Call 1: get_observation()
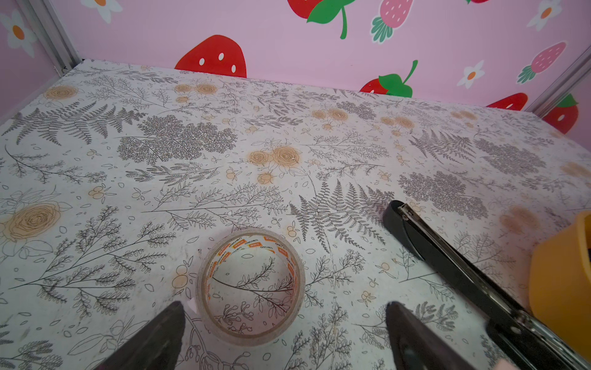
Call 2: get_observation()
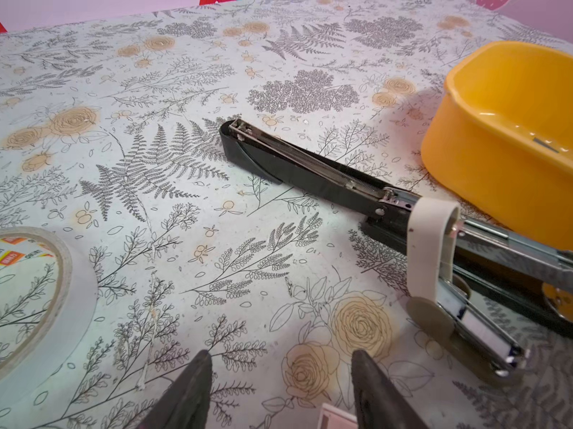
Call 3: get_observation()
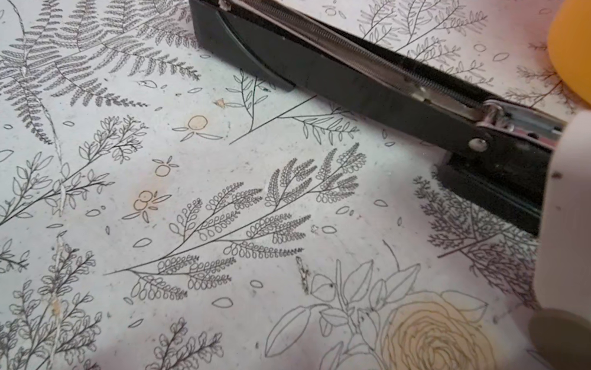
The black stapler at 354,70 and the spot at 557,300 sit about 0.100 meters from each other.
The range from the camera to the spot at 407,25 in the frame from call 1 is 0.448 meters.
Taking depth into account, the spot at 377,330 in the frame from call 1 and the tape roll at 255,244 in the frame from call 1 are 0.135 meters apart.
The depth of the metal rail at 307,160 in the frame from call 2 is 0.188 meters.
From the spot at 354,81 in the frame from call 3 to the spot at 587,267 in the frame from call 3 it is 0.097 meters.
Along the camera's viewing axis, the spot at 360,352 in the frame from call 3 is 0.136 meters out.
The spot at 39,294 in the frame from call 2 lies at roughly 0.148 meters from the camera.
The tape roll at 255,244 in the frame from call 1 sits 0.213 meters from the camera.
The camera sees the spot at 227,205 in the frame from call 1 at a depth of 0.245 meters.
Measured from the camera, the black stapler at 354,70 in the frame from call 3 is 0.165 meters away.
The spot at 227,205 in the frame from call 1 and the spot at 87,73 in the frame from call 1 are 0.386 meters apart.
